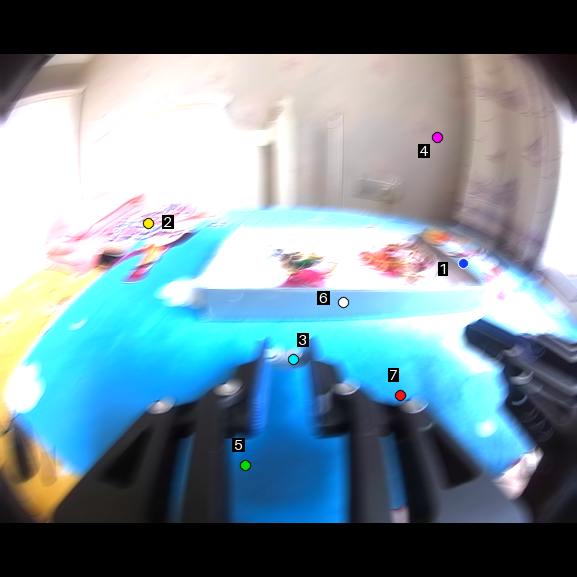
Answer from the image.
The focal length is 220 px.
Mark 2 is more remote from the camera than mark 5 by 499 mm.
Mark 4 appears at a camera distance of 578 mm.
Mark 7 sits 114 mm from the camera.
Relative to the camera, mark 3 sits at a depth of 114 mm.
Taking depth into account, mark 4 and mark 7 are 983 mm apart.
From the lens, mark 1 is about 214 mm away.
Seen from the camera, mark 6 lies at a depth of 167 mm.
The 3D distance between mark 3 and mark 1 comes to 249 mm.
